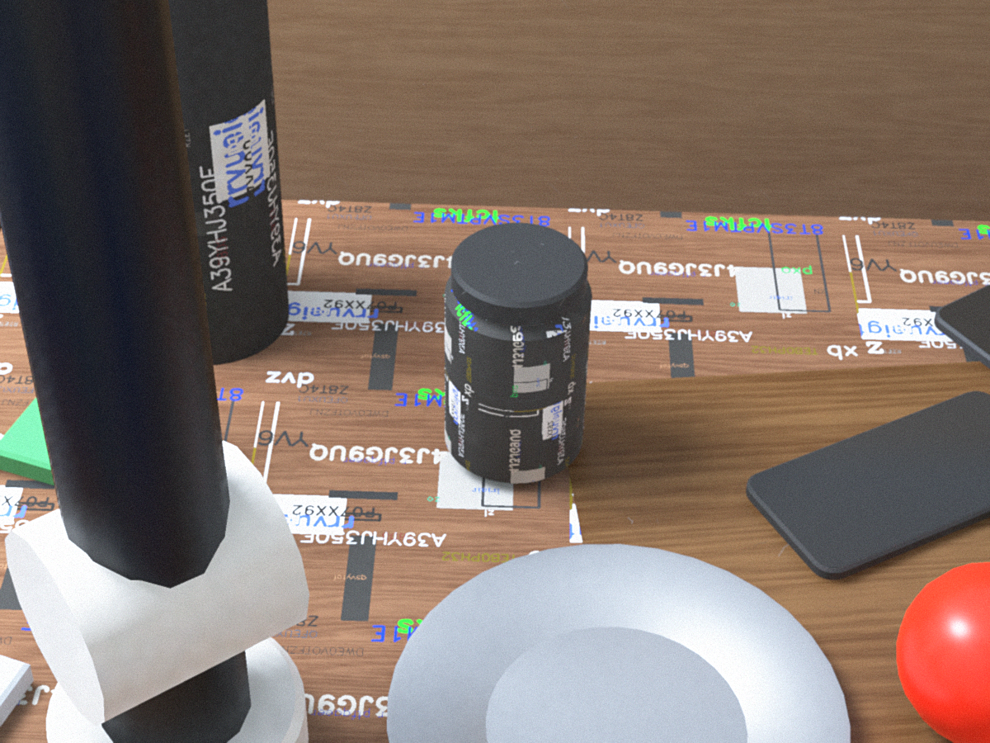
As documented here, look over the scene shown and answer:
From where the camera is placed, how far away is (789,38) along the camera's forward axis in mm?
1350

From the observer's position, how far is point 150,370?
2.126ft

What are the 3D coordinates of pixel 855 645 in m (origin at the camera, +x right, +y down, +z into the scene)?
(0.171, 0.130, 0.882)

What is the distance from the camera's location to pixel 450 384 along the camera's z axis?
3.070ft

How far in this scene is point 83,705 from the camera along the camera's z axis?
2.435 ft

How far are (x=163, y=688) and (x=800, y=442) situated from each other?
39.7 centimetres

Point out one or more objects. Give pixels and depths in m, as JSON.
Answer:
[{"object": "jar", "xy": [516, 352], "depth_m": 0.894}]

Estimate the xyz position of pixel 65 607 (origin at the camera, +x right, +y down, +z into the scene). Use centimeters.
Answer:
(-16.2, 8.9, 70.2)

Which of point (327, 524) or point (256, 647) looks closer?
point (256, 647)

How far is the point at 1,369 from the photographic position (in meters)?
1.021

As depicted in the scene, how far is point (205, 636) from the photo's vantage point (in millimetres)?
726

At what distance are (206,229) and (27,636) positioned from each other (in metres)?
0.228

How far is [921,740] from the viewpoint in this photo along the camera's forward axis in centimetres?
84.1

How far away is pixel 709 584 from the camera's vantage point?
2.928 feet

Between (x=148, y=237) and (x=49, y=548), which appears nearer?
(x=148, y=237)

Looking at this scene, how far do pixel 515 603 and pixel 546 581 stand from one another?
0.067 ft

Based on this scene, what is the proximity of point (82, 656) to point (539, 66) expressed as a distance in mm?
764

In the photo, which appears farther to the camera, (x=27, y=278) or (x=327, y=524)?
(x=327, y=524)
